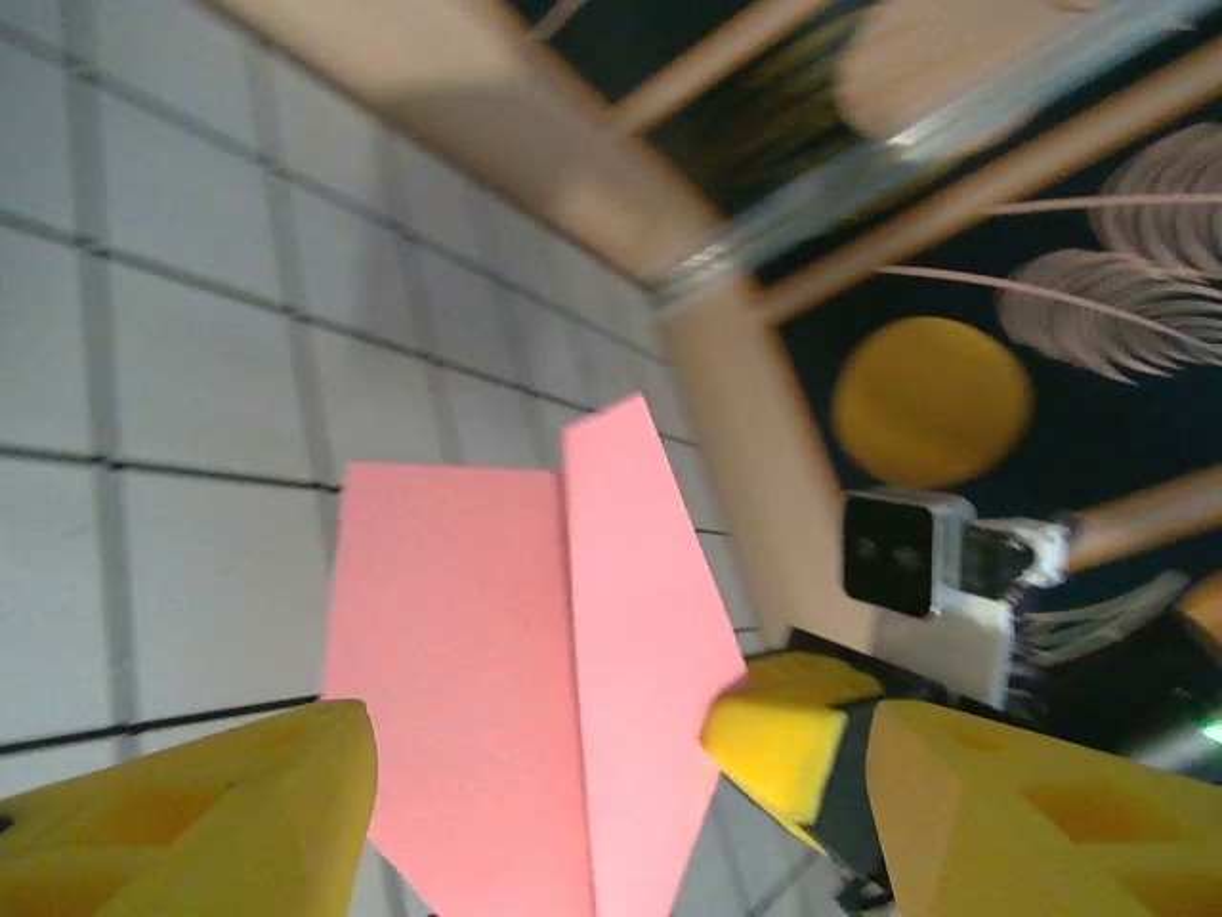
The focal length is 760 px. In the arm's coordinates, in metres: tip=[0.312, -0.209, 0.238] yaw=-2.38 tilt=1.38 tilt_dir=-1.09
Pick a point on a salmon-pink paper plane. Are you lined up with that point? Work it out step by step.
Salmon-pink paper plane: at (531, 639)
Going straight down, the gripper lands: left of the image
Offset right in the image ≈ 0.072 m
Offset up in the image ≈ 0.079 m
Image right, in the arm's axes = (cos(yaw), sin(yaw)) = (cos(-2.38), sin(-2.38)) = (-0.724, -0.690)
Image up, in the arm's axes = (-sin(yaw), cos(yaw)) = (0.690, -0.724)
Move = offset right × image right + offset up × image up = 0.072 × (-0.724, -0.690) + 0.079 × (0.690, -0.724) = (0.002, -0.107) m
New position = tip + move = (0.312, -0.209) + (0.002, -0.107) = (0.314, -0.316) m
Distance to move = √(0.002² + (-0.107)²) = 0.107 m
Lined up (within 0.02 m)? 0.107 ≥ 0.02, so no
